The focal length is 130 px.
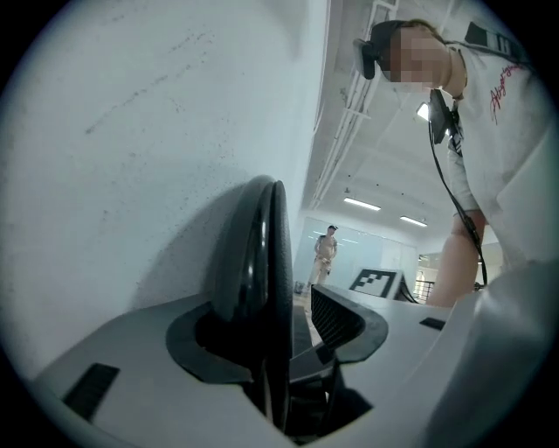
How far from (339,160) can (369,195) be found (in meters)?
2.91

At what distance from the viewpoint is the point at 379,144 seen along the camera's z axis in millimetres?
2283

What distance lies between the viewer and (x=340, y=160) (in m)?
2.05

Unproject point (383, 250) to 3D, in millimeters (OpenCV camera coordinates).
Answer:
(3915, 997, 4172)

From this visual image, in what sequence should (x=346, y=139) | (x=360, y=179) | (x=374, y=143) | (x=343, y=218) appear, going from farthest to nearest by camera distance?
(x=343, y=218), (x=360, y=179), (x=374, y=143), (x=346, y=139)

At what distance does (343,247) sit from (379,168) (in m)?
2.76

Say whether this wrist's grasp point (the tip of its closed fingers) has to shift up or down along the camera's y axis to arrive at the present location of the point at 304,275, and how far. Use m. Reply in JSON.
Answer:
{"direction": "down", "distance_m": 1.680}

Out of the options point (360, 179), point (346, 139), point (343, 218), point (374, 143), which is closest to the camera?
point (346, 139)

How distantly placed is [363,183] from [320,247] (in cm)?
262.7

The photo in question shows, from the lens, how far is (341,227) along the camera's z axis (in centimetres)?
445.0

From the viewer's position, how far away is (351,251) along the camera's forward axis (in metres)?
4.28

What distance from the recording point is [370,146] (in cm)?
244.2

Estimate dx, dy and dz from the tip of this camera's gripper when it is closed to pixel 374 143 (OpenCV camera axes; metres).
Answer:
(2.156, -1.884, 2.230)

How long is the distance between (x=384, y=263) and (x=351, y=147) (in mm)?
4269

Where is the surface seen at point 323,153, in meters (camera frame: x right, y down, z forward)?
(1.136, -1.810, 3.040)

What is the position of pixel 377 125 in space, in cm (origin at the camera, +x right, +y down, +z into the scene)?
(197.2, -197.7, 189.7)

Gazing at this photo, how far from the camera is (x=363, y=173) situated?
132.42 inches

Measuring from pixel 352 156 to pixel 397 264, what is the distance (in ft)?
14.74

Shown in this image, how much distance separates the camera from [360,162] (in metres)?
3.02

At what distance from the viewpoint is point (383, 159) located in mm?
2620

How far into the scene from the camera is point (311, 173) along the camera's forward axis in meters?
3.74

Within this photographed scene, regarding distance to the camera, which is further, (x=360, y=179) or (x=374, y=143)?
(x=360, y=179)

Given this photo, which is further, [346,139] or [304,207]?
[304,207]

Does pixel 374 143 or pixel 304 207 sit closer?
pixel 374 143

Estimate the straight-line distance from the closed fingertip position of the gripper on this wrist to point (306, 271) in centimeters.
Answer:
455.1

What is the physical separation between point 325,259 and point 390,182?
10.289ft
